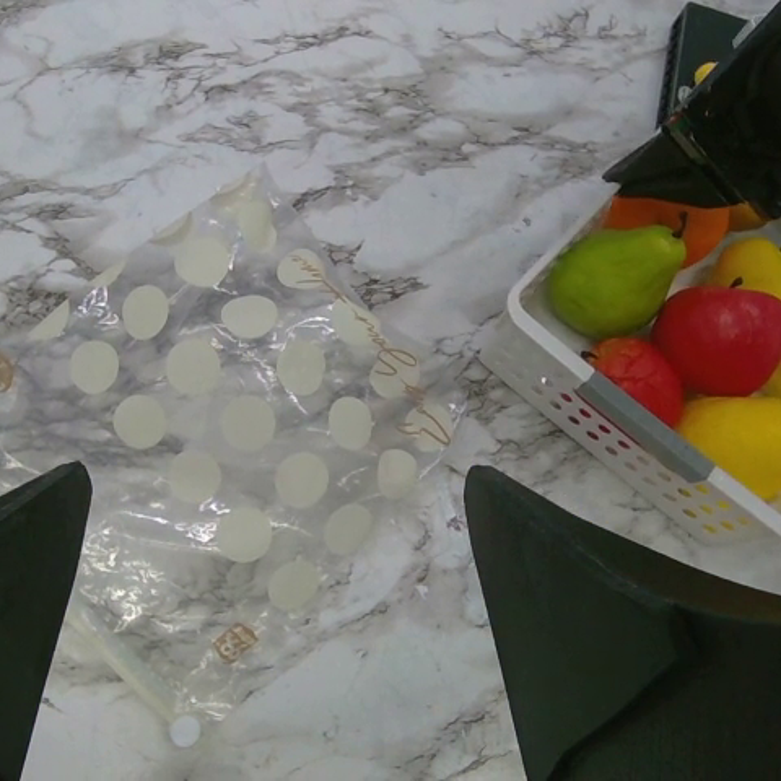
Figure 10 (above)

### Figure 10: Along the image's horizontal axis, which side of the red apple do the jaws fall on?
left

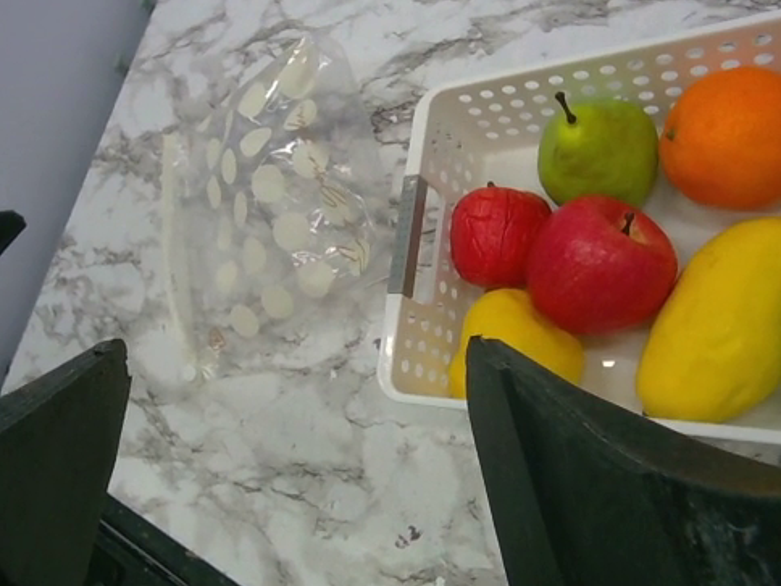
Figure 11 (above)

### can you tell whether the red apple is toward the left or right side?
right

